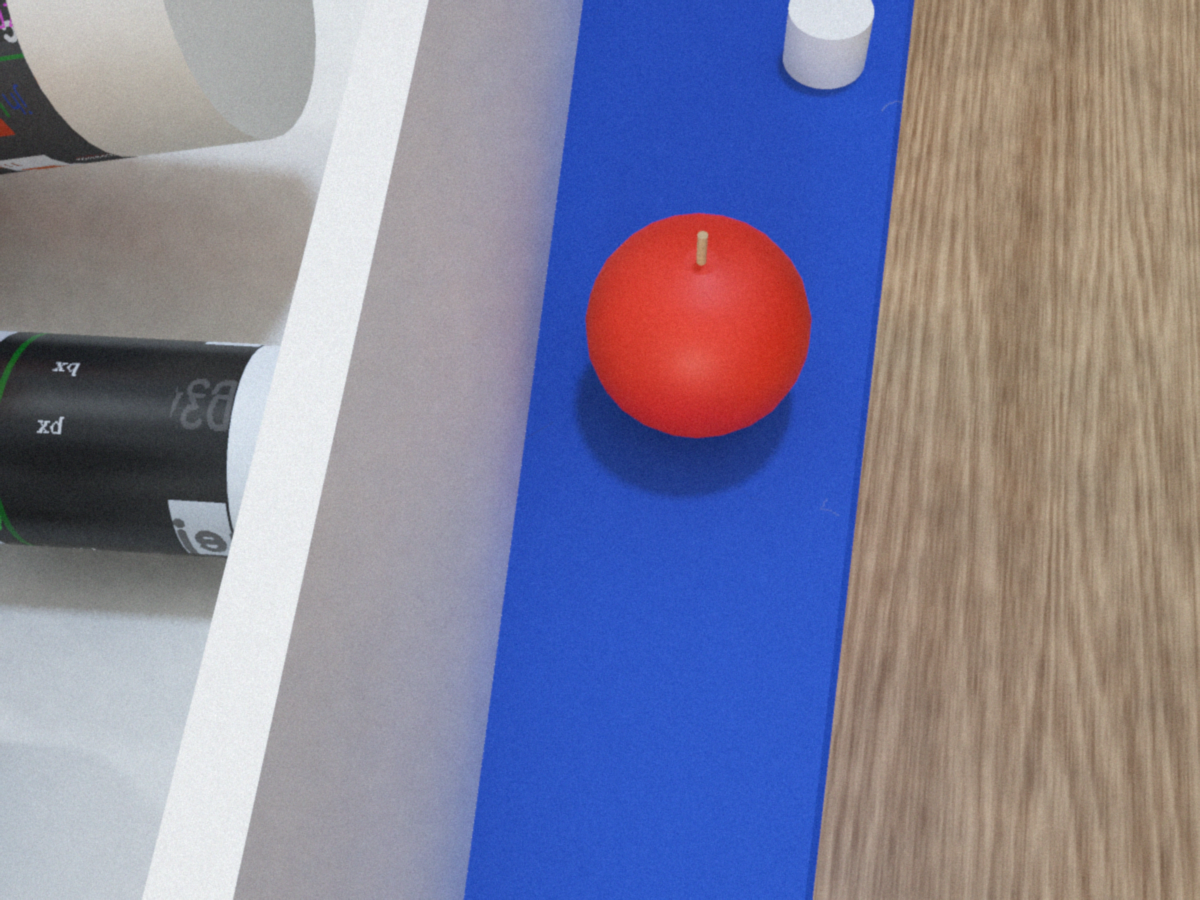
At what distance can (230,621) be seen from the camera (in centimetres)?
16.2

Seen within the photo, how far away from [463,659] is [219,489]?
0.073m

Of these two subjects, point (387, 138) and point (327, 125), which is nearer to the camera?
point (387, 138)

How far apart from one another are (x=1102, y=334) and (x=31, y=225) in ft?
3.101

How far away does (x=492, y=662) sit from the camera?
0.335 metres

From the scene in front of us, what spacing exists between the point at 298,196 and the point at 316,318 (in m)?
0.246

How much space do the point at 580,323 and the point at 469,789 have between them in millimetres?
145

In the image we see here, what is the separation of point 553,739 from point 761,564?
2.81 inches

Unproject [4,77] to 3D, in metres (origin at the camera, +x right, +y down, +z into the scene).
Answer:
(-0.142, -0.089, 0.317)

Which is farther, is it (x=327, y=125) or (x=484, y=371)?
(x=327, y=125)

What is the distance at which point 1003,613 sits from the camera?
3.320ft

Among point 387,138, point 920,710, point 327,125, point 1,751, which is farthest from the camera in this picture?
point 920,710

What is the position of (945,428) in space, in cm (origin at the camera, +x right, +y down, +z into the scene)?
(28.4, -1.8, 109.6)

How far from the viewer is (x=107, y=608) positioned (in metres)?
0.347

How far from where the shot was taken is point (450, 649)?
273 millimetres

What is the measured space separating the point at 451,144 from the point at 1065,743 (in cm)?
84.6

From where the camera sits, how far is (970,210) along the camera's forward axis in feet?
3.978

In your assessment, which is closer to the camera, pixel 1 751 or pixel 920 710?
pixel 1 751

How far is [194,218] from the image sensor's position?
16.28 inches

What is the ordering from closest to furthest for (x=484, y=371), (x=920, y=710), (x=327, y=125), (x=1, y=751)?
(x=484, y=371) → (x=1, y=751) → (x=327, y=125) → (x=920, y=710)

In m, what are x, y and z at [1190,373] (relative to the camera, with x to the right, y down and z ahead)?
(0.494, -0.064, 1.116)

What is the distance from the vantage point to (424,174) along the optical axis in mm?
221

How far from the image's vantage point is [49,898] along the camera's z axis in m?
0.310
